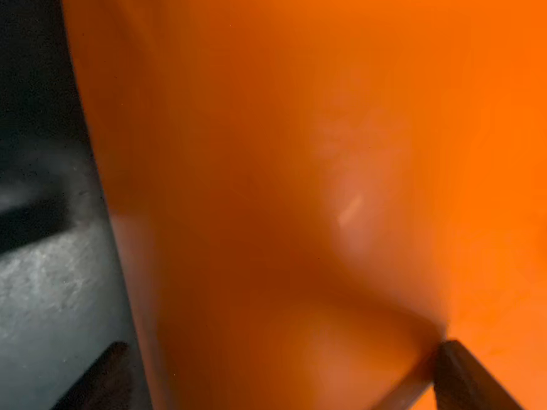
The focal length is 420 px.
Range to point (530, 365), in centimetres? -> around 12.7 cm
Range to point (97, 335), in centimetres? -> around 13.8 cm
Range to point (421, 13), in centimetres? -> around 5.9 cm
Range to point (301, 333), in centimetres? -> around 7.9 cm
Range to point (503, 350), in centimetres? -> around 11.6 cm
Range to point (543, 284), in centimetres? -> around 11.8 cm
